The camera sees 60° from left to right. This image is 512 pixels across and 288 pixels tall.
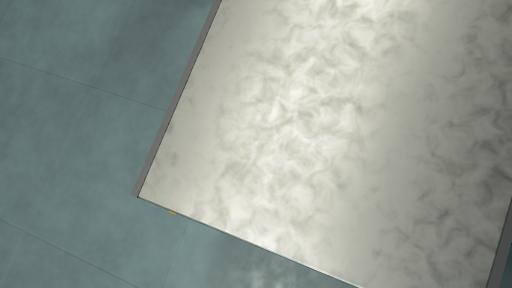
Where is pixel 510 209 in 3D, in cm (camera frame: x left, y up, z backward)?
(-66.7, -17.2, -117.4)

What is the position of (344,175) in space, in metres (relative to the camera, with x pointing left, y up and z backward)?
(-0.258, -0.092, -1.308)

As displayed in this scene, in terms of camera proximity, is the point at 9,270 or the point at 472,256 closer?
the point at 472,256

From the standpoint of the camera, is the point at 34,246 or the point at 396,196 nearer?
the point at 396,196

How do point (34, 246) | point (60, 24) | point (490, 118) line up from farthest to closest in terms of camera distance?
point (60, 24)
point (34, 246)
point (490, 118)

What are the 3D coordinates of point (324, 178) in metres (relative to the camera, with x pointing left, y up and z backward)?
(-0.202, -0.102, -1.321)

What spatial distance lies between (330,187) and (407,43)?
49.9 centimetres

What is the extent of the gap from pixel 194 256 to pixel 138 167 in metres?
0.58

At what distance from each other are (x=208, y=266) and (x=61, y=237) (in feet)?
2.84

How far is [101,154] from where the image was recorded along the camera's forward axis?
98.57 inches

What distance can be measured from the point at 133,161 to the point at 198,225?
1.730ft

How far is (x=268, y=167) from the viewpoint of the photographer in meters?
1.37

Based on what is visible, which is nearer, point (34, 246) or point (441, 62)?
point (441, 62)

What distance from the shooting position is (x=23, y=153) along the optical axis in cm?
264.3

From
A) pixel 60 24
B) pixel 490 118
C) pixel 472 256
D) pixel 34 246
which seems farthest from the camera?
pixel 60 24

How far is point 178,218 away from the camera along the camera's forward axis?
228.7cm

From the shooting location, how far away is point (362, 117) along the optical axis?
1339 mm

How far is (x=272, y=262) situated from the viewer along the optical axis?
2108 mm

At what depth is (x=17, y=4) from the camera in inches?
117.07

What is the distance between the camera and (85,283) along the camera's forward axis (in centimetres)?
232.5

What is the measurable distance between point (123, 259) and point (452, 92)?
5.814ft

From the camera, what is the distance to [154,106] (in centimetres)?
249.7

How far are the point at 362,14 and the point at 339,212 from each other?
2.076 feet
